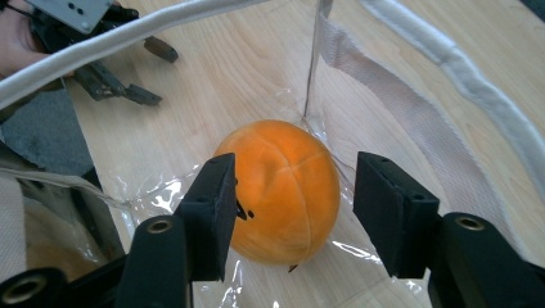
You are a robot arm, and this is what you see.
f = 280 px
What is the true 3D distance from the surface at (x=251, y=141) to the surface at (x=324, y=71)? 202mm
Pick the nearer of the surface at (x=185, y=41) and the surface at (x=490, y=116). The surface at (x=490, y=116)
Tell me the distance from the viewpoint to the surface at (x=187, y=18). 142mm
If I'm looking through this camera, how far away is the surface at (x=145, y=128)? 350mm
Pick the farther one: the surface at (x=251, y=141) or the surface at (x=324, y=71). The surface at (x=324, y=71)
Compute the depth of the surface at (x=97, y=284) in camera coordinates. 62mm
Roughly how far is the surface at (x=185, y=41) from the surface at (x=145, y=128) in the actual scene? 137mm
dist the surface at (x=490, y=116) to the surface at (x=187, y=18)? 152mm
